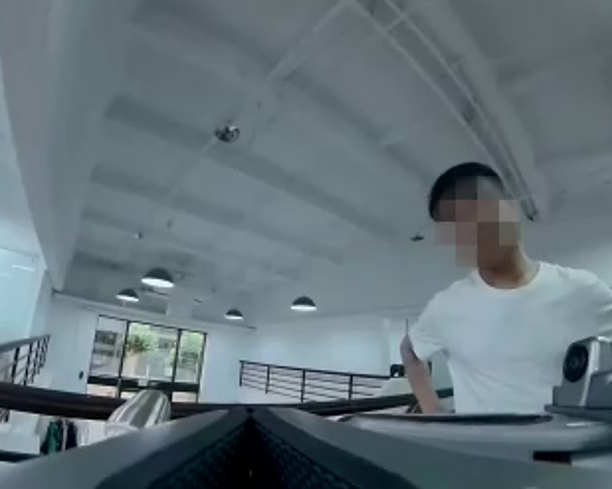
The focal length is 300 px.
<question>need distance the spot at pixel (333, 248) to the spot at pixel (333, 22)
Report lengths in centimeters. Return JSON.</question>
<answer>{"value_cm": 429.9}</answer>
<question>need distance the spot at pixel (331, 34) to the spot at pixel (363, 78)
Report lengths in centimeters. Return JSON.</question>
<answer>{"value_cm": 54.5}</answer>
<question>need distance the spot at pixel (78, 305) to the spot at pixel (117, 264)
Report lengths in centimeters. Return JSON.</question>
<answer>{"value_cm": 132.4}</answer>
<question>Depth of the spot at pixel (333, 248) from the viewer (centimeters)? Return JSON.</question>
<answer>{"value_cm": 602.1}</answer>
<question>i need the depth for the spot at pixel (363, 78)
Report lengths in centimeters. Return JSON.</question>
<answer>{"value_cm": 267.0}</answer>
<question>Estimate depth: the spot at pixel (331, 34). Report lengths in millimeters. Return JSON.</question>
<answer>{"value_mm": 2261}</answer>
